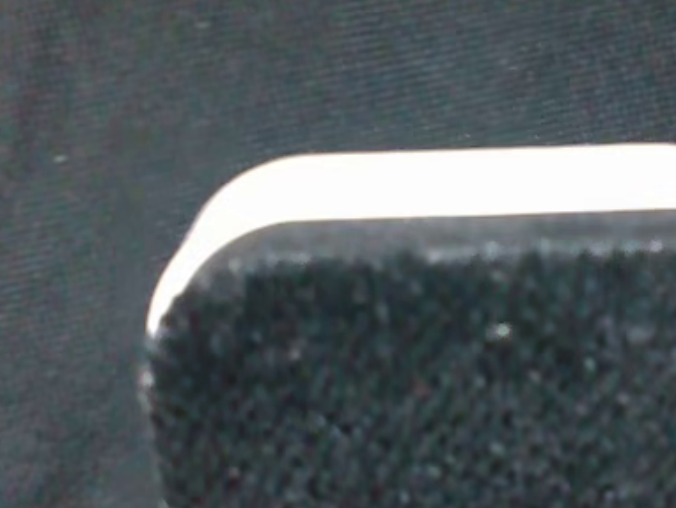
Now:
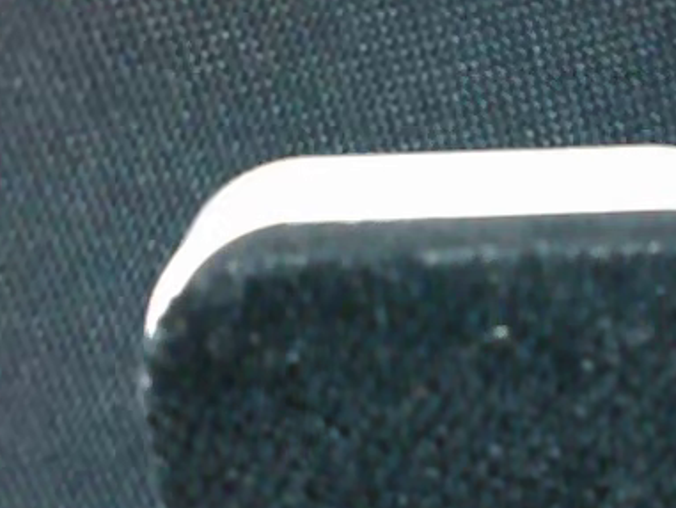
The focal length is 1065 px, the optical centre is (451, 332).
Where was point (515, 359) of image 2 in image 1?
moved
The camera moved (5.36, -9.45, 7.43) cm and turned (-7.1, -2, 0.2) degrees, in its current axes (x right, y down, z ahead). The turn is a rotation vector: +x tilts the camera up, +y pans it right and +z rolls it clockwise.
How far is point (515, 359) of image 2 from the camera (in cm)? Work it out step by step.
Same point in image 1: it moved, so can't triangulate
Depth by eye: about 8.3 cm
